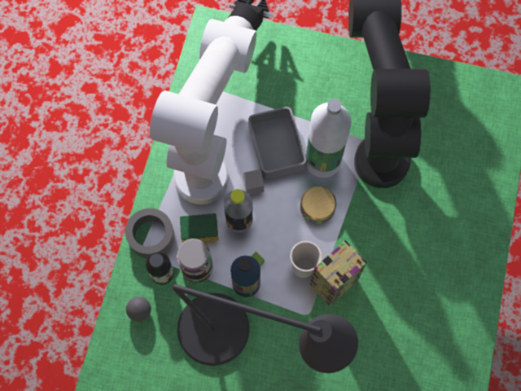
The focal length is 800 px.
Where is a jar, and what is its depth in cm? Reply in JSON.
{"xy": [194, 261], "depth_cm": 175.6}
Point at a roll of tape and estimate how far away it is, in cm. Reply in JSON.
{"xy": [142, 219], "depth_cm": 188.7}
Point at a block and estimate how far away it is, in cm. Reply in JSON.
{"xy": [253, 182], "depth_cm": 190.3}
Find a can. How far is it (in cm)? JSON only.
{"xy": [317, 204], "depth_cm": 189.4}
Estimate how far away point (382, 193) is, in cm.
194.1
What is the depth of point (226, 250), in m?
1.893
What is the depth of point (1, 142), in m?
2.854
